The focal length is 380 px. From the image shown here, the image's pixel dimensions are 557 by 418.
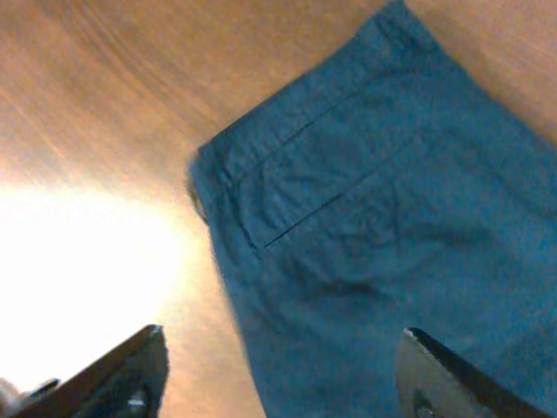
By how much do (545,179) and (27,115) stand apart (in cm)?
48.6

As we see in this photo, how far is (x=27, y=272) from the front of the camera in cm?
36.7

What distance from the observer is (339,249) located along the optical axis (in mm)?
285

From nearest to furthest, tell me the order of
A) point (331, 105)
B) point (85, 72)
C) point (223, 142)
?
point (331, 105), point (223, 142), point (85, 72)

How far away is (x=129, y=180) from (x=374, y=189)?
22.2 cm

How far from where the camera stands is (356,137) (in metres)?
0.295

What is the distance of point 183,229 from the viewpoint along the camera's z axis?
326 millimetres

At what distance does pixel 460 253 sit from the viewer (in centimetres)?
26.1

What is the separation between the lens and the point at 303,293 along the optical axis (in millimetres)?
287

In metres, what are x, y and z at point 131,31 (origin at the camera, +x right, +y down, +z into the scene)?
(-0.150, -0.181, 0.384)

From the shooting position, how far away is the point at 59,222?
0.367 m

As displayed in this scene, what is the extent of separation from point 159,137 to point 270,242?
0.148 meters

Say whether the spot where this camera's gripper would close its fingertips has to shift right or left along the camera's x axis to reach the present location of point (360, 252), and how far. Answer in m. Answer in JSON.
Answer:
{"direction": "right", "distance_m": 0.061}

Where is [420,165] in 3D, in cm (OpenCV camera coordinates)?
(10.6, -3.2, 27.9)

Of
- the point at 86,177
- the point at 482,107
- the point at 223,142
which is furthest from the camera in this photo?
the point at 86,177

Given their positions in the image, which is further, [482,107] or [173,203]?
[173,203]

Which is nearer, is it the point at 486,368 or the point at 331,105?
the point at 486,368

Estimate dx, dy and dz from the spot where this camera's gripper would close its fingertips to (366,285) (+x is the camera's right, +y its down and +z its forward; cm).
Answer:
(6.4, 2.1, 18.0)

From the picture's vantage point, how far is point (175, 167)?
1.114 ft

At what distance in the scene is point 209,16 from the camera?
35.9 cm

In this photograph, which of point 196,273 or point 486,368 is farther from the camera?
point 196,273

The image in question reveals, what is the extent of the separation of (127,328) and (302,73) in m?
0.266

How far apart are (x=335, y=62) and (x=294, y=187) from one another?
0.112 metres

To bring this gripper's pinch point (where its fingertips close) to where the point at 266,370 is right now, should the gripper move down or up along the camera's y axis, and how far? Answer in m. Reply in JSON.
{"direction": "down", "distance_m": 0.088}

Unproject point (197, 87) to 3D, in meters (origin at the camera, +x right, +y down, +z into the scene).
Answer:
(-0.075, -0.112, 0.348)

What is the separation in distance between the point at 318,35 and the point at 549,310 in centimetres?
27.0

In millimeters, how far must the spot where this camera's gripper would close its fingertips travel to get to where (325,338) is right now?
194
